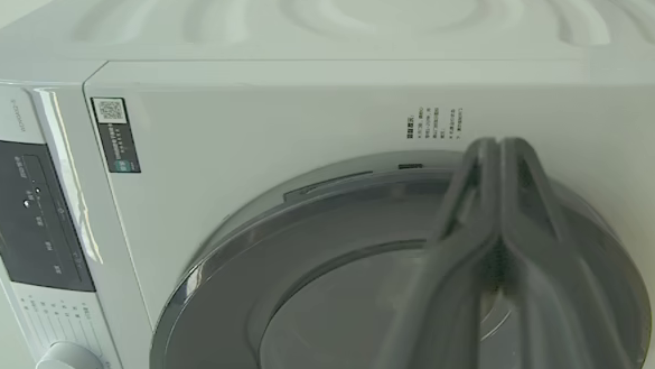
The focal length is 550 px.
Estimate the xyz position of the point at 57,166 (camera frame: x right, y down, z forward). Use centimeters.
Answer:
(-20.0, -1.7, 48.6)

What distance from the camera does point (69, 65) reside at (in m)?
0.469

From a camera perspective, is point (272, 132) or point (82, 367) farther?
point (82, 367)

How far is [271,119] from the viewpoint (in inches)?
16.87

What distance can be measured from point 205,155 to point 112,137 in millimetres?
67

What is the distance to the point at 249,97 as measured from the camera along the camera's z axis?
42.3 centimetres

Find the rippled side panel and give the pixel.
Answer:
[392, 10]

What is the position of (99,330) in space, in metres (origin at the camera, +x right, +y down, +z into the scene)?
(-0.194, 0.125, 0.574)

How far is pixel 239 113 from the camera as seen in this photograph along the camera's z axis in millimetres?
433

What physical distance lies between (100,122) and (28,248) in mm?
149

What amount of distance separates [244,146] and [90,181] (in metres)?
0.127

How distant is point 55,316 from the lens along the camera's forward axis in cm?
57.6

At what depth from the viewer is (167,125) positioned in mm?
450

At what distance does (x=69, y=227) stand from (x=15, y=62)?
136mm

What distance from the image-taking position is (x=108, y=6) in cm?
58.8

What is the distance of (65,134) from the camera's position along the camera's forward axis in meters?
0.467
